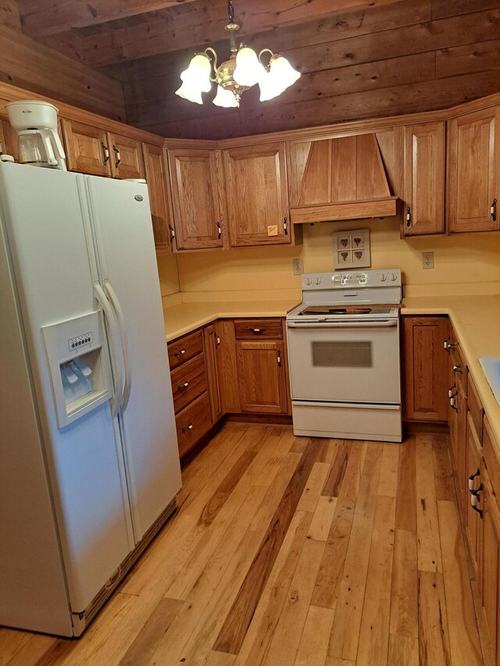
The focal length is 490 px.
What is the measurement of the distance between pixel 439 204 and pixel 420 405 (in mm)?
1328

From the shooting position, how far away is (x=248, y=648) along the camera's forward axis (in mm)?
1714

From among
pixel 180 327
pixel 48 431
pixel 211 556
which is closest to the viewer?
pixel 48 431

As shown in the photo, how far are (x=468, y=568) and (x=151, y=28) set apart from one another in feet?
12.0

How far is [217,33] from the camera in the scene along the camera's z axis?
3.05m

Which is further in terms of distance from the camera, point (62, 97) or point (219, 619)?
point (62, 97)

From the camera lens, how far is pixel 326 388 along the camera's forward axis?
3.34 meters

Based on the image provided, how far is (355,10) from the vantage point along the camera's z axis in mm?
3047

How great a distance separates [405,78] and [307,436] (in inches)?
101

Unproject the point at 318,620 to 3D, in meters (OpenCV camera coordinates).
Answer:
(0.25, 1.07, 1.82)

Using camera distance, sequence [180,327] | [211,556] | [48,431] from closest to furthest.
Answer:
[48,431] → [211,556] → [180,327]

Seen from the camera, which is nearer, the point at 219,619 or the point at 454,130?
the point at 219,619

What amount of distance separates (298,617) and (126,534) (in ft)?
2.58

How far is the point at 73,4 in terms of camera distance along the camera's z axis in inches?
104

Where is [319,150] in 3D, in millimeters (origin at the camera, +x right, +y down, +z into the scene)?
(483, -1262, 3369)

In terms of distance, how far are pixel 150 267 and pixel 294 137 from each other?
1698 mm

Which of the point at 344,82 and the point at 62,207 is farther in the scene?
the point at 344,82

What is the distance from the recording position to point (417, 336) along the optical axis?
10.4 feet

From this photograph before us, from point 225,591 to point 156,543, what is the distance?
19.8 inches

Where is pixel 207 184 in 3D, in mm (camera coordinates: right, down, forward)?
(-315, -1098, 3609)

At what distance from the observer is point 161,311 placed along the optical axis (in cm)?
245

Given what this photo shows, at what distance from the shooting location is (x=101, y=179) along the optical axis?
1987mm

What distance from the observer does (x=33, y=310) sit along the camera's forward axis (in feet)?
5.28
